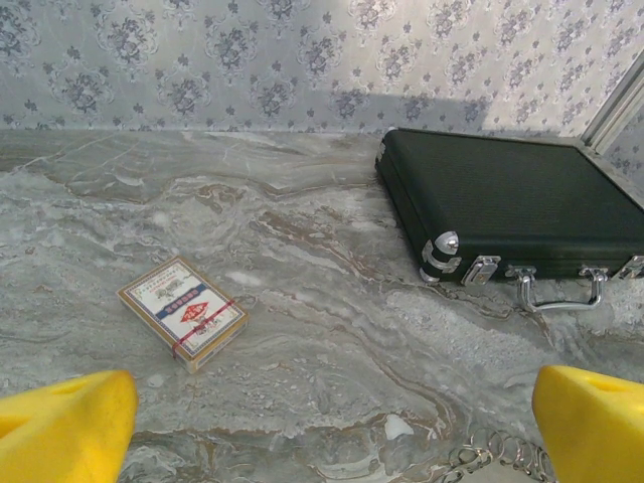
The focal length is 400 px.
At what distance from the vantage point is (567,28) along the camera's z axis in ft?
1.99

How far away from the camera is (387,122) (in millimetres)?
630

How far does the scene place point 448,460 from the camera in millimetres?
283

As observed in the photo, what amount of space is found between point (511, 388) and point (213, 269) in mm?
282

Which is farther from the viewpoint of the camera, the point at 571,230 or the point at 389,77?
the point at 389,77

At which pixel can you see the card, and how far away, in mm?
(183, 311), 306 mm

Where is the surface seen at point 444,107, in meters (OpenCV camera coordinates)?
(0.192, -0.221, 0.643)

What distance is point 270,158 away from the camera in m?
0.50

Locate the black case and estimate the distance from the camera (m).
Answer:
(512, 197), 0.426 m

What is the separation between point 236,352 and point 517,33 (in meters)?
0.61

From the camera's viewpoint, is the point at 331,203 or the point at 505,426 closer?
the point at 505,426

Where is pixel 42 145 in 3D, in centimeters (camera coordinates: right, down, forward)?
(-31.9, -10.9, 43.9)

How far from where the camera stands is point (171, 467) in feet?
0.81

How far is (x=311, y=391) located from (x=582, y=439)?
0.24m

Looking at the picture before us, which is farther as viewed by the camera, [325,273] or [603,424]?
[325,273]

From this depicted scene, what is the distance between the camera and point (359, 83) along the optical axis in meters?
0.57

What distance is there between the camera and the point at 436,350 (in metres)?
0.35

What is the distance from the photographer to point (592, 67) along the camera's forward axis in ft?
2.23

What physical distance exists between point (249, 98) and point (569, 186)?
422mm
